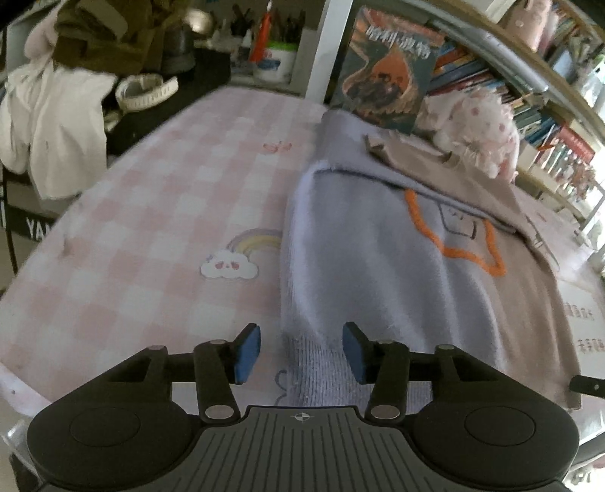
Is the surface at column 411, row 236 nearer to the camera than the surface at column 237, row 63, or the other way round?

the surface at column 411, row 236

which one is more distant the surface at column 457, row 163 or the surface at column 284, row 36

the surface at column 284, row 36

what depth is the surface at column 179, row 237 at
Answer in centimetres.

20.2 cm

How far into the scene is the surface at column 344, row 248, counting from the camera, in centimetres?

22.6 cm

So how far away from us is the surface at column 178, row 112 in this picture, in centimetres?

34.8 cm

